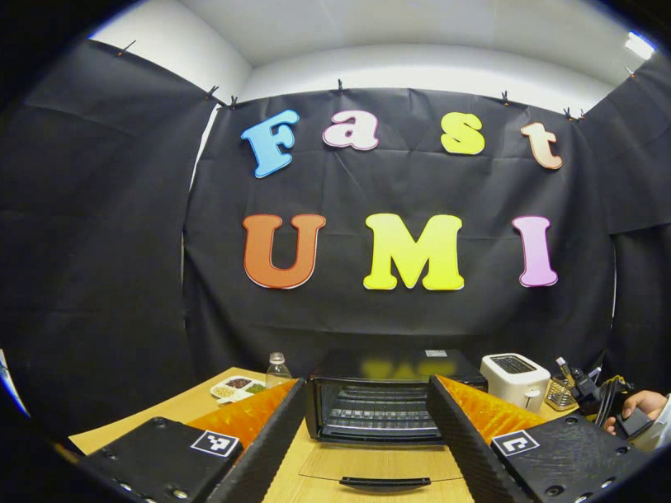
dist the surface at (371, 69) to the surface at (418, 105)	45 cm
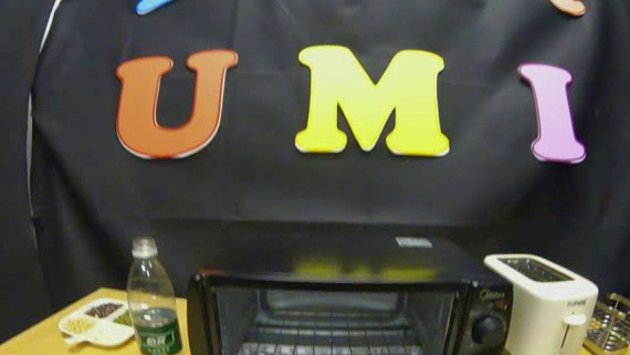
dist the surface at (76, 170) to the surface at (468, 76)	102 cm
